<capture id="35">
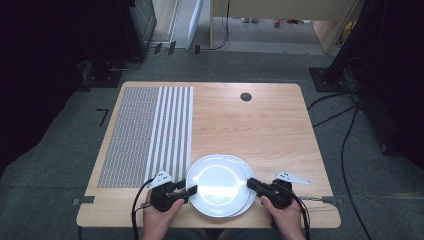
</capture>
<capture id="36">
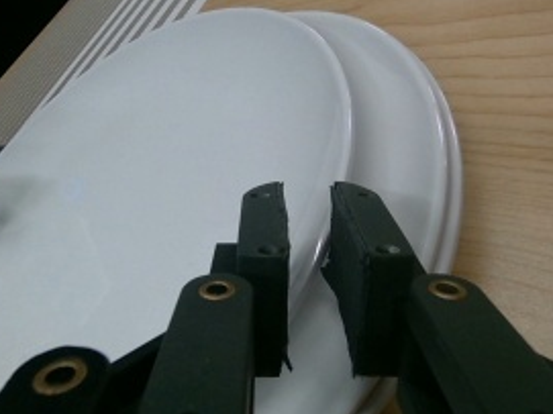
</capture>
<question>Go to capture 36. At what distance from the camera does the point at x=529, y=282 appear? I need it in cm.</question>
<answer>10.8 cm</answer>
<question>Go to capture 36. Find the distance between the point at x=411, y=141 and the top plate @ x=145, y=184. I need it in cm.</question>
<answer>11.9 cm</answer>
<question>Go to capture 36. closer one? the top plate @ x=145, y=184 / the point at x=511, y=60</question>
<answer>the point at x=511, y=60</answer>
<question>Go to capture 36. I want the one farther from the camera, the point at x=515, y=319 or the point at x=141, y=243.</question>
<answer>the point at x=141, y=243</answer>
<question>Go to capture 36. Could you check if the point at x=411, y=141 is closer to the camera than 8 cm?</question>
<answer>no</answer>
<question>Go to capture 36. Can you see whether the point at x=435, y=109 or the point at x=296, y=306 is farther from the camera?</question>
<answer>the point at x=435, y=109</answer>
